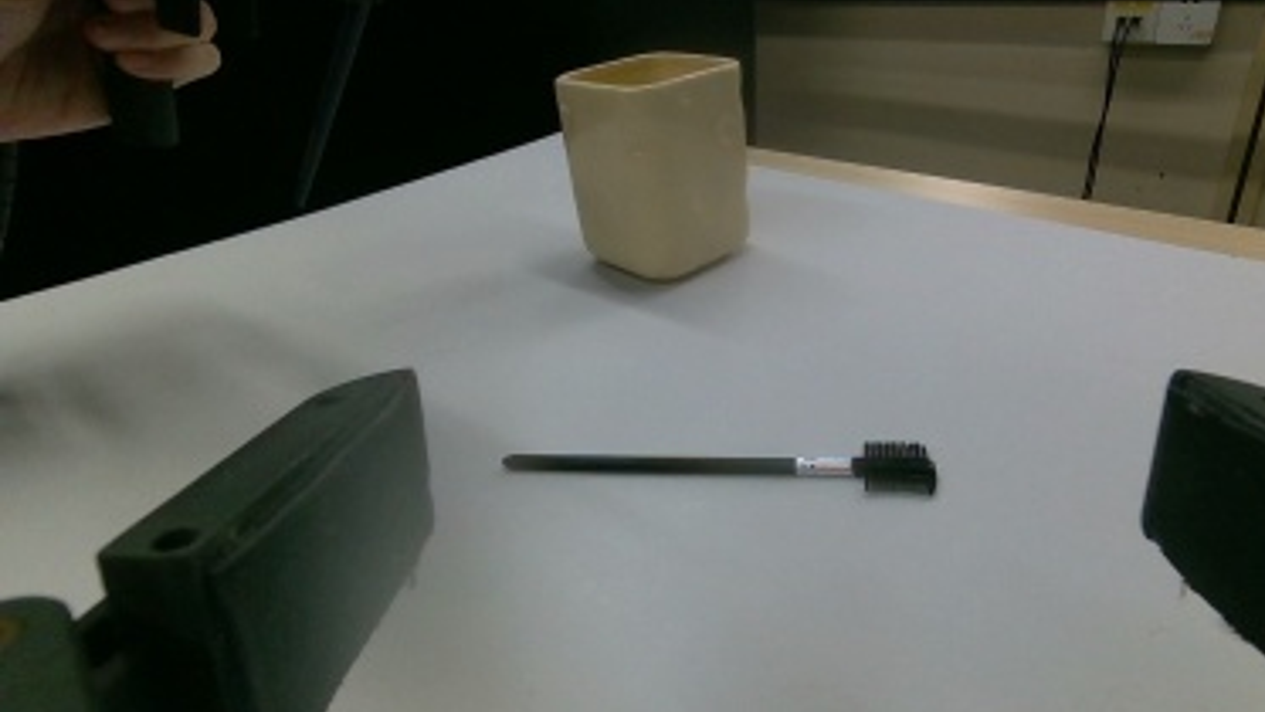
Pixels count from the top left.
the cream square cup width, estimated: 10.0 centimetres.
closer to viewer the cream square cup vs the black brush: The black brush.
point-to-point distance the cream square cup at x=652, y=106–the black brush at x=897, y=469: 21.5 centimetres.
